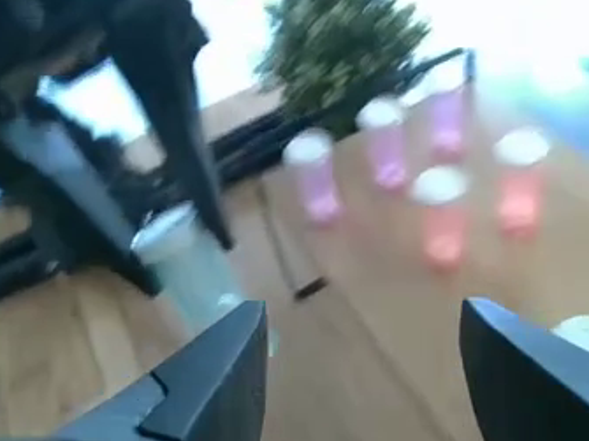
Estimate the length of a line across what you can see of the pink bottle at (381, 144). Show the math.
Real size ≈ 6.3 cm
Endpoints: (379, 97), (384, 188)
Size in the image = √((384 − 379)² + (188 − 97)²) = 91 px
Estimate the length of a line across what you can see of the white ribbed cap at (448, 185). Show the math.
Real size ≈ 3.0 cm
Endpoints: (412, 185), (468, 185)
Size in the image = 468 − 412 = 56 px
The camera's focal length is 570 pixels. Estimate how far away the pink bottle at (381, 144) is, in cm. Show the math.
Distance = focal length × real size / size in the image = 570 × 6.3 / 91 = 39.5 cm
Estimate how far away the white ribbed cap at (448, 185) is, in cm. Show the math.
Distance = focal length × real size / size in the image = 570 × 3.0 / 56 = 30.5 cm
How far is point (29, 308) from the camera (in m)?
0.589
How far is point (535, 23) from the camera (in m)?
2.358
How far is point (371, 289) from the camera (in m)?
0.346
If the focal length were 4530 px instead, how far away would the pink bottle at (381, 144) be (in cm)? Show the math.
Distance = focal length × real size / size in the image = 4530 × 6.3 / 91 = 313.6 cm
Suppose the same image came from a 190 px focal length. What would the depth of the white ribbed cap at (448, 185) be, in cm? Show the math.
Distance = focal length × real size / size in the image = 190 × 3.0 / 56 = 10.2 cm
